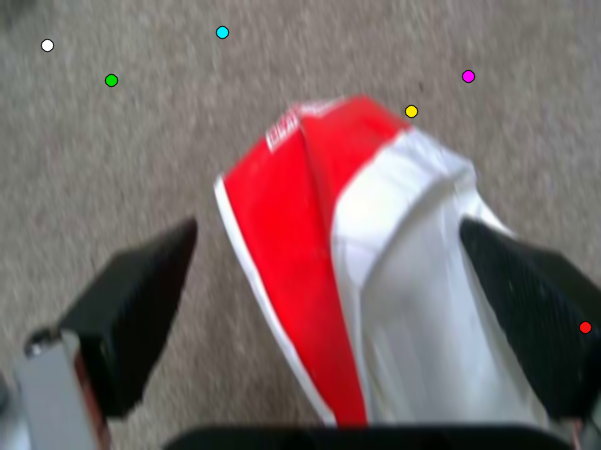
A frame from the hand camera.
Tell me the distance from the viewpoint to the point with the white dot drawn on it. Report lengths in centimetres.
18.9 centimeters

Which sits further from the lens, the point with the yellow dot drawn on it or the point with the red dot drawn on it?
the point with the yellow dot drawn on it

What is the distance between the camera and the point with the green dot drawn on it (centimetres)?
18.3 centimeters

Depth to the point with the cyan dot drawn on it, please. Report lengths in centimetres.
18.1 centimeters

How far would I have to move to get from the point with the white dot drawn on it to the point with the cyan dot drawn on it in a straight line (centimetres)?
11.2 centimeters

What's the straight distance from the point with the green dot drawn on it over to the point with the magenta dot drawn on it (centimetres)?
20.9 centimeters

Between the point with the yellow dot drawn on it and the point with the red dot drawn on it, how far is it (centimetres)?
11.6 centimeters

